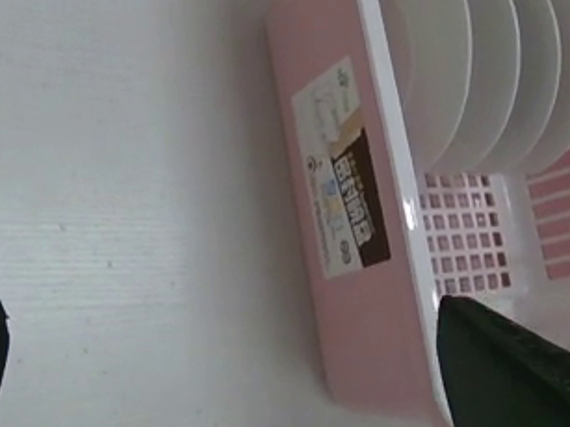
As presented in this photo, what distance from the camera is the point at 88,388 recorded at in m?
0.47

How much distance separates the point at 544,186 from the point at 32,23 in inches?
19.14

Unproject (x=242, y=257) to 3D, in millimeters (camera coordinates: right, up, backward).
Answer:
(-33, -34, -561)

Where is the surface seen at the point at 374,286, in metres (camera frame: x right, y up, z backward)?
(0.062, -0.051, -0.510)

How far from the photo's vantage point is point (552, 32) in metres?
0.53

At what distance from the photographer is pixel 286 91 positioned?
597mm

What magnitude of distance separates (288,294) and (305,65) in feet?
0.59

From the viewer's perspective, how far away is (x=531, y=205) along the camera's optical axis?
0.72 m

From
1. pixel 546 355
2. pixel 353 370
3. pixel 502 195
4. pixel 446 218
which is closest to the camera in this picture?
pixel 546 355

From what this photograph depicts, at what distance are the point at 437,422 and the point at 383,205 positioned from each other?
141mm

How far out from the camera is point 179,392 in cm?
50.4

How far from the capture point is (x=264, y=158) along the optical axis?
59.8 cm

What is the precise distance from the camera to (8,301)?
45.1 centimetres

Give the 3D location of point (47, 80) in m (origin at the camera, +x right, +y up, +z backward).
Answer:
(-0.167, 0.093, -0.503)

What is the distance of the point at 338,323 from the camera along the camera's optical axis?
549mm

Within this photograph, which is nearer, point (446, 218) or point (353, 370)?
point (353, 370)

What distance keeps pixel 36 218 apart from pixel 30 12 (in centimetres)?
15.1

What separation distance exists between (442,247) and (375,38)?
24.7cm

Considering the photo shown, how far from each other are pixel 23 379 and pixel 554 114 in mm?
435

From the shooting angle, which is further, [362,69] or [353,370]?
[353,370]

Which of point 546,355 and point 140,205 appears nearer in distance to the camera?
point 546,355

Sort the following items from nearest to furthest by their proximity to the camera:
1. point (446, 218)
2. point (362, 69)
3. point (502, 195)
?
point (362, 69) < point (446, 218) < point (502, 195)

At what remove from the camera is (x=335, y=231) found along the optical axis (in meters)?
0.55
